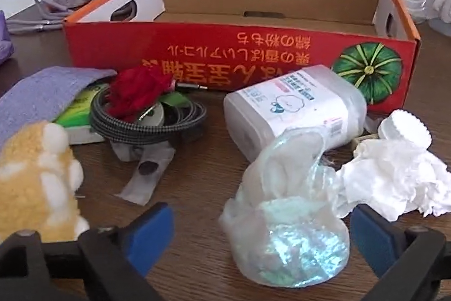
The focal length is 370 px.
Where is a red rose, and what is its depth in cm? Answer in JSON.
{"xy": [140, 84], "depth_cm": 25.8}
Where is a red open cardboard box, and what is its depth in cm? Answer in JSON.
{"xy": [242, 58], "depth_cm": 29.1}
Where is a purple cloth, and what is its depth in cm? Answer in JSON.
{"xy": [36, 103], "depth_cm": 26.6}
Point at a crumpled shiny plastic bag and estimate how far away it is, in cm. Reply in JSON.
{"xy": [287, 224], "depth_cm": 14.6}
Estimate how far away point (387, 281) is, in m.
0.068
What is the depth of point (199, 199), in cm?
23.0
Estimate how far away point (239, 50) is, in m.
0.287
